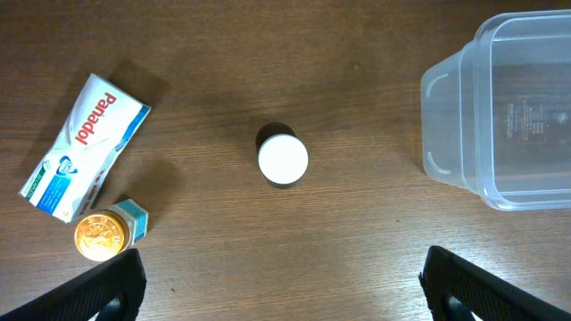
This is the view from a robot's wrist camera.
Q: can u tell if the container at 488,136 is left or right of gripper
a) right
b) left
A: a
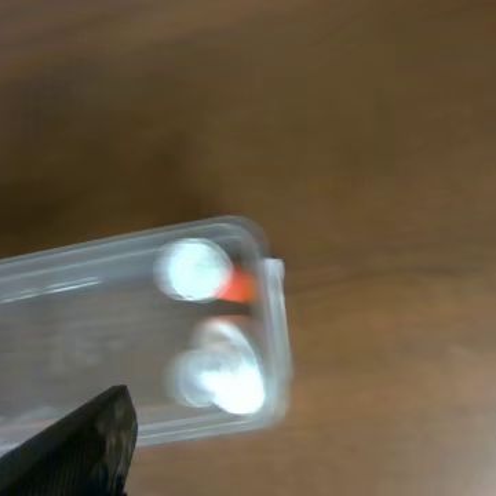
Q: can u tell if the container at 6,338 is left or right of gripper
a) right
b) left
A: b
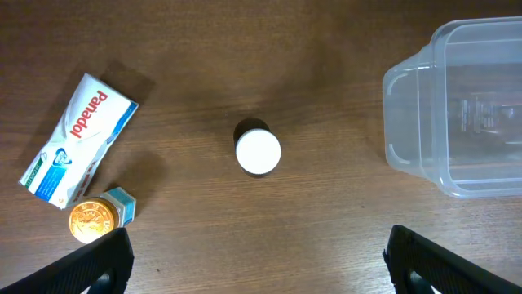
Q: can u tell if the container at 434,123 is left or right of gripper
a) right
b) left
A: a
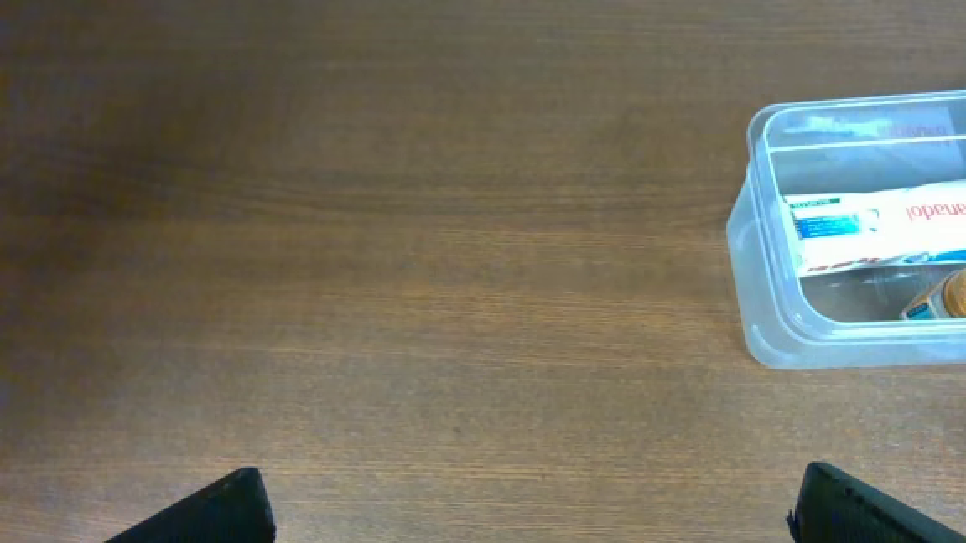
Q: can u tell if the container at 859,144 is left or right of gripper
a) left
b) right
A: b
